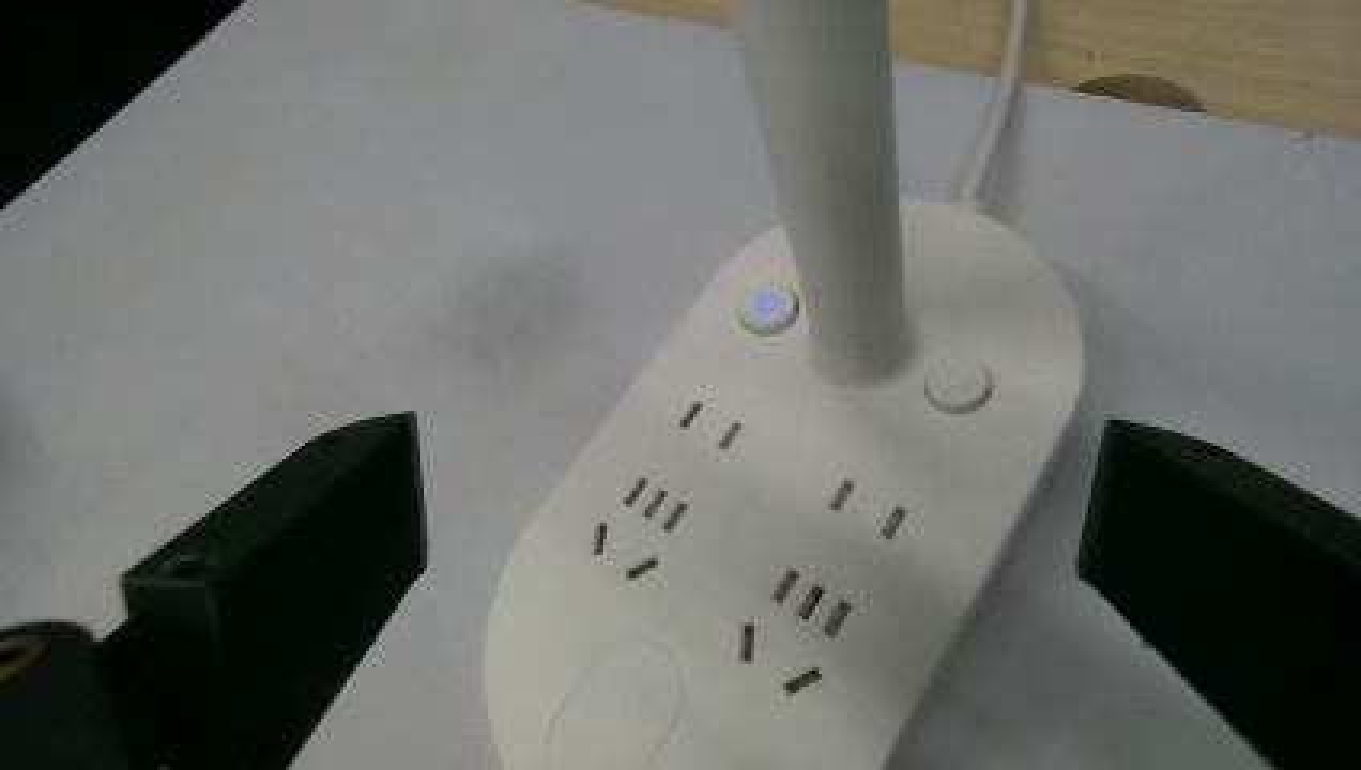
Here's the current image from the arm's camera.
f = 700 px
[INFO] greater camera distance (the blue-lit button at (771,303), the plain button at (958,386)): The blue-lit button.
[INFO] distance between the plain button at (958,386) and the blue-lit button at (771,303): 5 cm.
